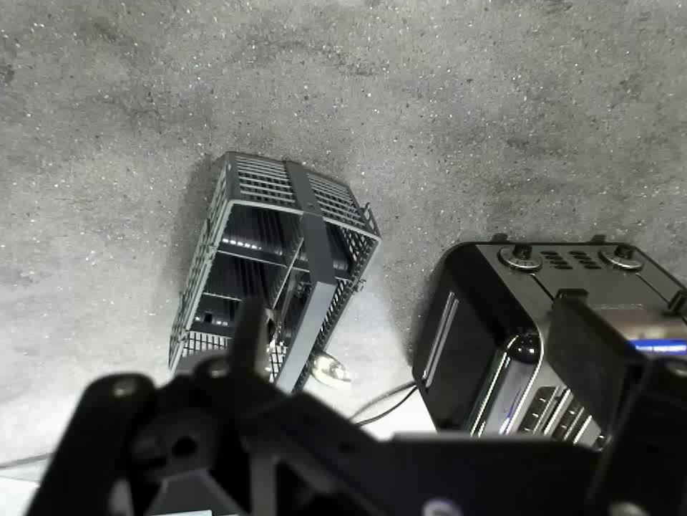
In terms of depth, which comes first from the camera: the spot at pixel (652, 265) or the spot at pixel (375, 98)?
spot at pixel (375, 98)
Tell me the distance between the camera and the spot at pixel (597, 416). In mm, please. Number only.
137
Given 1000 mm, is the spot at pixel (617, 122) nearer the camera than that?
Yep
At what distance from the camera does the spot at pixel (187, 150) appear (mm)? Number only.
526
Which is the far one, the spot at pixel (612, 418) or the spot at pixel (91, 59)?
spot at pixel (91, 59)
